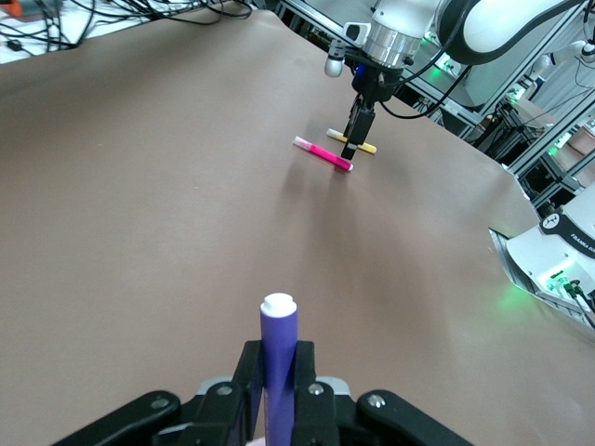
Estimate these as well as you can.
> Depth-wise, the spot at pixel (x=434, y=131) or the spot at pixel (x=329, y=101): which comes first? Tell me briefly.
The nearer one is the spot at pixel (x=329, y=101).
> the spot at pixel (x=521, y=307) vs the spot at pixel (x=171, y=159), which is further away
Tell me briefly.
My answer is the spot at pixel (x=521, y=307).
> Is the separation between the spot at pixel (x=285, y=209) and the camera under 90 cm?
Yes
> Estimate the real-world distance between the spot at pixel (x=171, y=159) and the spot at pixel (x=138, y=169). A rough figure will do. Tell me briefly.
5 cm
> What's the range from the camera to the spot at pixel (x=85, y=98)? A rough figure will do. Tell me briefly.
The spot at pixel (x=85, y=98) sits about 51 cm away.
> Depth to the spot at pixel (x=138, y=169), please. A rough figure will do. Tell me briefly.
The camera is 46 cm from the spot at pixel (x=138, y=169).
